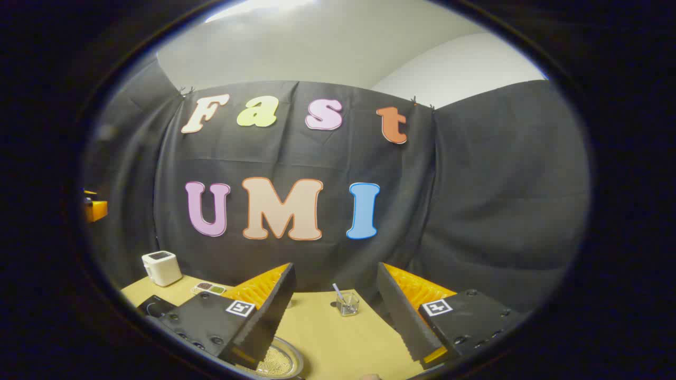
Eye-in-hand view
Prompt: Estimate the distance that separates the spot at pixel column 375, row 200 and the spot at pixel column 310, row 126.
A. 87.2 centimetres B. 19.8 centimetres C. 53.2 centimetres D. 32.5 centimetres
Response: C.

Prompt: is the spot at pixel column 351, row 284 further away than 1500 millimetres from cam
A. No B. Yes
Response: A.

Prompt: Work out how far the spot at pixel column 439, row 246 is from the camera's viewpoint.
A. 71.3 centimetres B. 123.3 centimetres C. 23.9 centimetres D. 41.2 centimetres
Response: A.

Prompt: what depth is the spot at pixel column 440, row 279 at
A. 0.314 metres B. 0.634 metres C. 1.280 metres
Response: B.

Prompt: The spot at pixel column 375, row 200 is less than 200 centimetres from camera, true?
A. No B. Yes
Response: B.

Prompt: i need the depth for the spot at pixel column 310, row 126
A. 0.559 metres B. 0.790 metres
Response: B.

